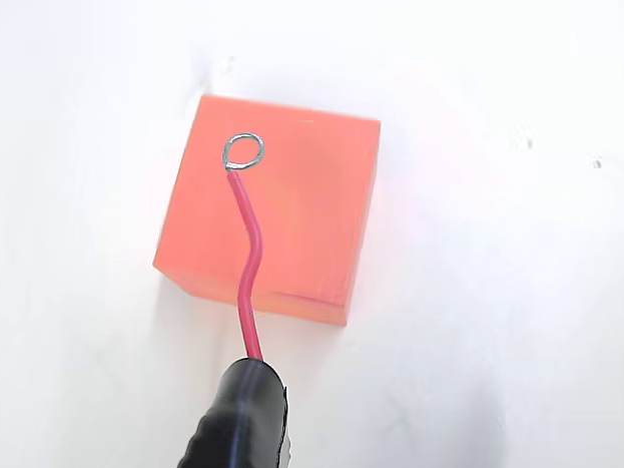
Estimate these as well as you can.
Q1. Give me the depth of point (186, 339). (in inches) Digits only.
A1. 7.0

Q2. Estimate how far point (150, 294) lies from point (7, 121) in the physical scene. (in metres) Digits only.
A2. 0.076

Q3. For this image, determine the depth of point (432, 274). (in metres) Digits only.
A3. 0.176

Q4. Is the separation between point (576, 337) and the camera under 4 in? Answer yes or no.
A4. no

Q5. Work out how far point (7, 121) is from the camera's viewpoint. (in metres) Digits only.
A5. 0.195

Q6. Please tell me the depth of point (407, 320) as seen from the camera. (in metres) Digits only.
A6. 0.173

